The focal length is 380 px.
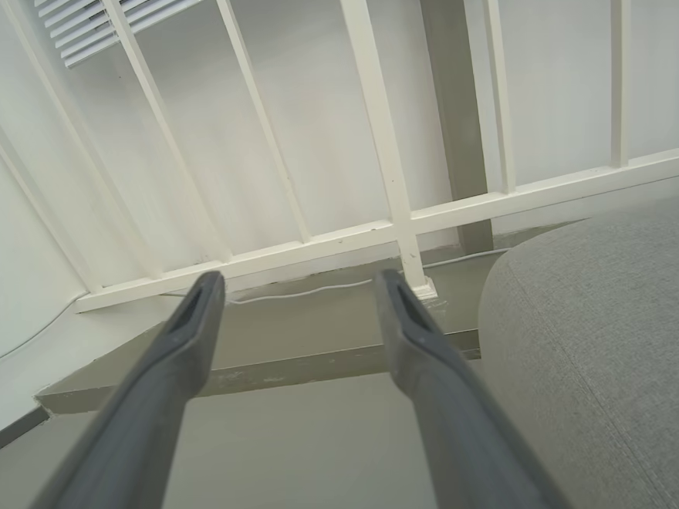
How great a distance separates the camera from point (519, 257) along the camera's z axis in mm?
458

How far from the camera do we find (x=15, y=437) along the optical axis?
0.86 m

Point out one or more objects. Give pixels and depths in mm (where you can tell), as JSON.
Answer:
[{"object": "white railing", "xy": [377, 229], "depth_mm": 784}, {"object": "slatted blind", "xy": [129, 5]}]

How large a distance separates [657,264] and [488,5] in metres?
0.48

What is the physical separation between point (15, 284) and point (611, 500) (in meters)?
1.10

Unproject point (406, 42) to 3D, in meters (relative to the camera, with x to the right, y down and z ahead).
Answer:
(0.148, -0.476, 0.868)

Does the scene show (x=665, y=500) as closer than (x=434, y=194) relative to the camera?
Yes

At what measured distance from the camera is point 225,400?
816mm

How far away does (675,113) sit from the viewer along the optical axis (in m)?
0.88

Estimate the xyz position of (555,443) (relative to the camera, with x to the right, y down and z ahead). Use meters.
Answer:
(0.167, 0.148, 0.317)

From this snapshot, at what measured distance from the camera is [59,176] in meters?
0.83

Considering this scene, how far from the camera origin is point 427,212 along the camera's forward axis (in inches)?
30.84

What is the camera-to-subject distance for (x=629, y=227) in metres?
0.41

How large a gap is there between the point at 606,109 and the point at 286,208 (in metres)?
0.75

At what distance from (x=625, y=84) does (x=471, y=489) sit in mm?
809

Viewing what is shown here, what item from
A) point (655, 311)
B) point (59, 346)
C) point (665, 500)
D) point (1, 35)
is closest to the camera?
point (665, 500)

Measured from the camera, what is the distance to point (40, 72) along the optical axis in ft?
2.23

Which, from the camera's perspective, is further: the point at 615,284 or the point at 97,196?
the point at 97,196
